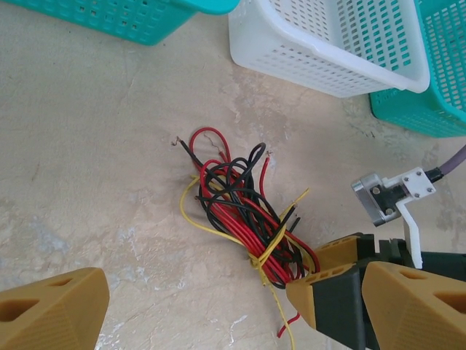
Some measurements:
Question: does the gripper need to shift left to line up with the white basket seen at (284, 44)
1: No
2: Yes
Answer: 1

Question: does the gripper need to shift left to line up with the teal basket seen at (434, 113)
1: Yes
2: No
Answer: 2

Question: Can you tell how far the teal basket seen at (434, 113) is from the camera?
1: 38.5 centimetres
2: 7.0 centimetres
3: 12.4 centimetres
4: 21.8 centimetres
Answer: 1

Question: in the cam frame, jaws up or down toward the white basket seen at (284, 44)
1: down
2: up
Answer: 2

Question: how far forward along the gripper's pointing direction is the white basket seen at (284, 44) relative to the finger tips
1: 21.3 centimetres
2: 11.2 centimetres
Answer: 1

